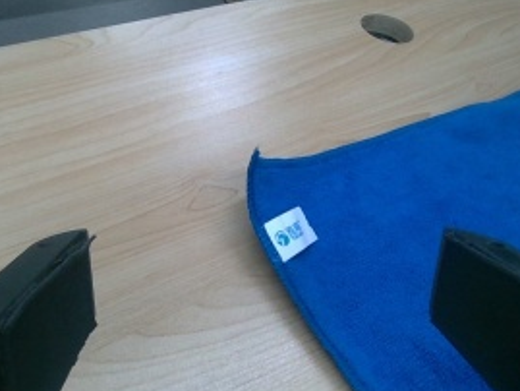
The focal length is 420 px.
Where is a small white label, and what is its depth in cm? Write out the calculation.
Location: (290, 233)
Opposite edges: (281, 216), (300, 250)
Size in the image = sqrt((300 - 281)^2 + (250 - 216)^2) = 39 px
Real size: about 1.9 cm
Distance = focal length * real size / size in the image = 420 * 1.9 / 39 = 20.5 cm
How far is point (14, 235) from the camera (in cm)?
20.6
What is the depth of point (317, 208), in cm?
23.7
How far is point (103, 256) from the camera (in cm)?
20.5
